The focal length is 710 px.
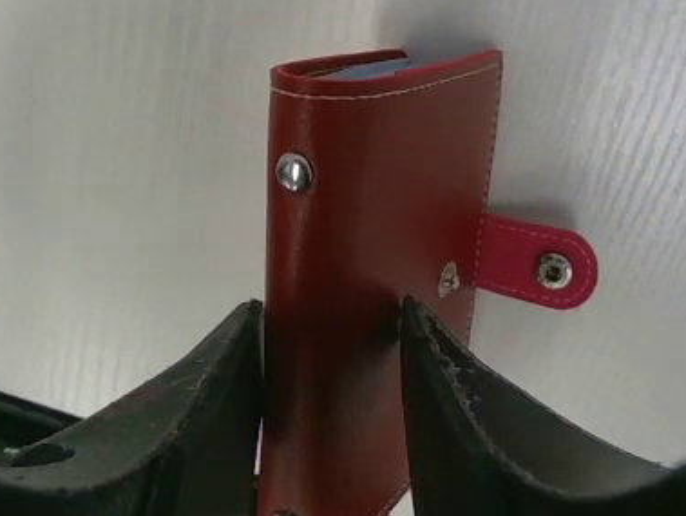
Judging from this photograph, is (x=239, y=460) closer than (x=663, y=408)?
Yes

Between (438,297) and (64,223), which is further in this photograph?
(64,223)

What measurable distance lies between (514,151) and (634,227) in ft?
0.122

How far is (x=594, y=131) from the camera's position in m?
0.176

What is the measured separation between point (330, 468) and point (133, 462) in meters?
0.073

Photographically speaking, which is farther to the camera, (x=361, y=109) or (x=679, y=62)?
(x=679, y=62)

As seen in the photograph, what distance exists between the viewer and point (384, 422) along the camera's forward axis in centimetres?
15.4

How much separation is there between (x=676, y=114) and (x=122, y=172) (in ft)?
0.498

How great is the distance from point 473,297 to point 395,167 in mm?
70

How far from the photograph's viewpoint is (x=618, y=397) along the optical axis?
0.672 ft

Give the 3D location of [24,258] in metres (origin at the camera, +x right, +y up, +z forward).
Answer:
(-0.102, 0.000, 0.228)

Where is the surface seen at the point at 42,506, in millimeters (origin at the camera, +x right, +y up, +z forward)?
(-18, -15, 43)

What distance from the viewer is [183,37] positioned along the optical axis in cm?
18.8

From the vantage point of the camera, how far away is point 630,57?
167 millimetres

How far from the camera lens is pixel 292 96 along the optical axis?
113 mm

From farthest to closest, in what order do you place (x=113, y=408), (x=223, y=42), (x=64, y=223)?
(x=64, y=223) → (x=223, y=42) → (x=113, y=408)

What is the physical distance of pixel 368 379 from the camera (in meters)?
0.142

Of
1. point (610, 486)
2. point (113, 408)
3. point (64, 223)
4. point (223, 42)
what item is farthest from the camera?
point (64, 223)

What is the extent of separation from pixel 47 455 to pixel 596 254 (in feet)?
0.501

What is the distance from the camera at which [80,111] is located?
0.203 m

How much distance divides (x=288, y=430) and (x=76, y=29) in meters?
0.129

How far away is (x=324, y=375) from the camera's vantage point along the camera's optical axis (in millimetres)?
131

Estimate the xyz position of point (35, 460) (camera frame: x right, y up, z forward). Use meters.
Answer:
(-0.030, -0.020, 0.071)
